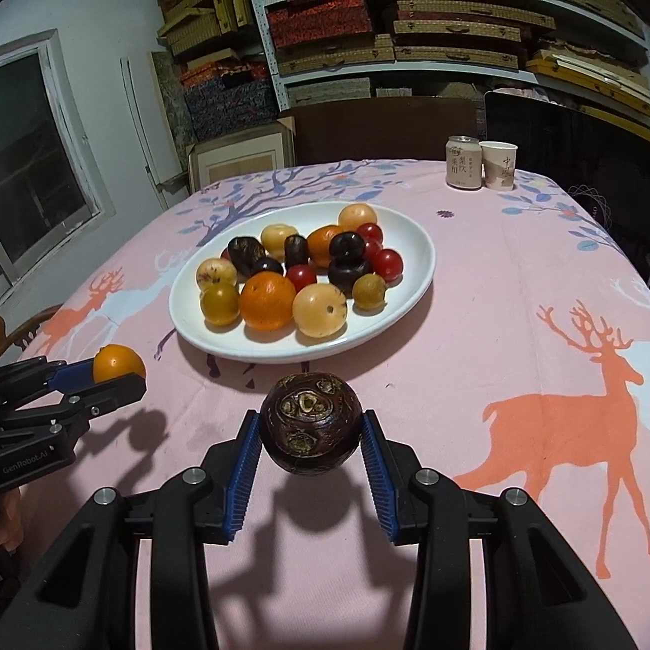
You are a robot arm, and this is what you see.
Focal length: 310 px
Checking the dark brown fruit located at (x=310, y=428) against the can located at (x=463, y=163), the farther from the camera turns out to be the can.
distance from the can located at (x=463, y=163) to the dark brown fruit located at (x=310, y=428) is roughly 0.511 m
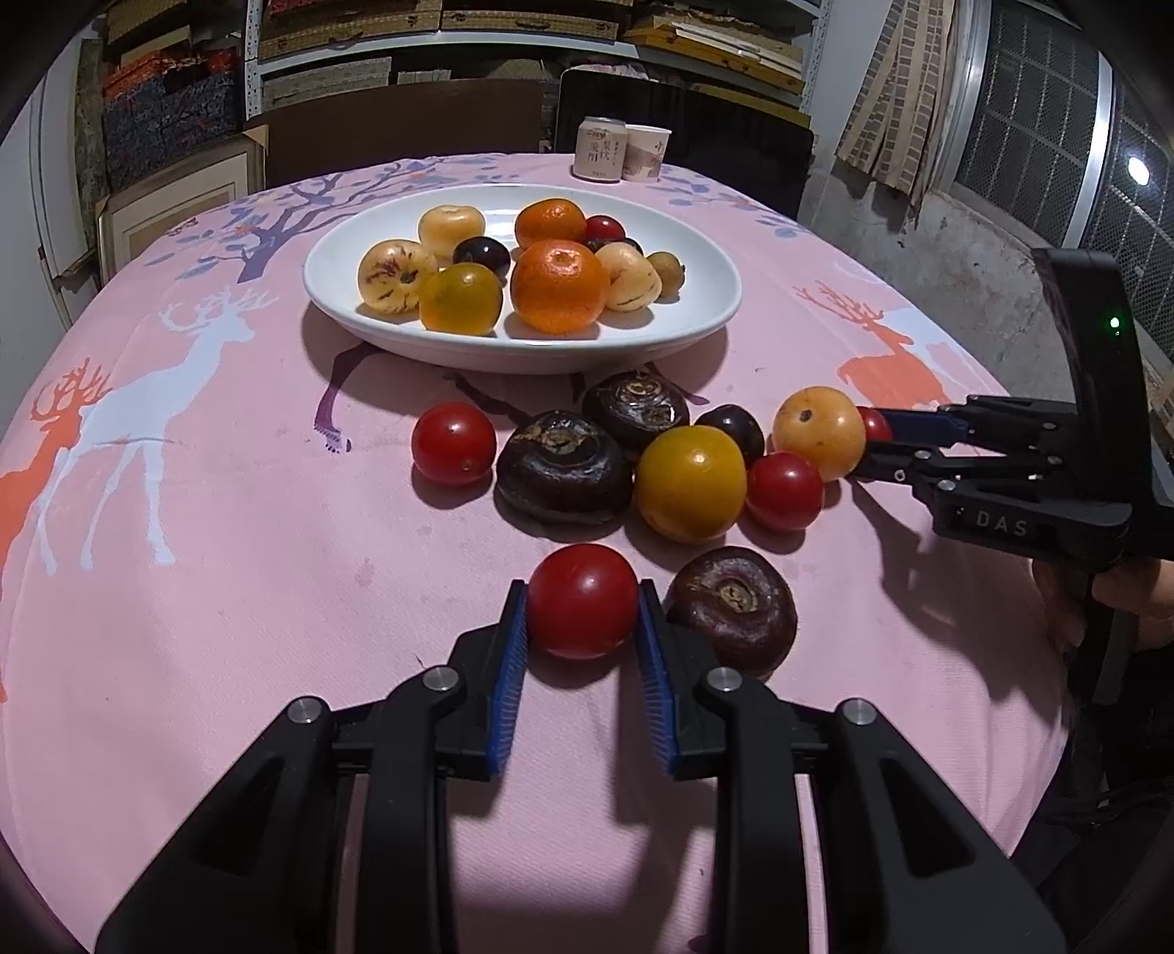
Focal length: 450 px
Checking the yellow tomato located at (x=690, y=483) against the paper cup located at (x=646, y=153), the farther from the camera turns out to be the paper cup.
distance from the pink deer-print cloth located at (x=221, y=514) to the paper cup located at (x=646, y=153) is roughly 0.627 m
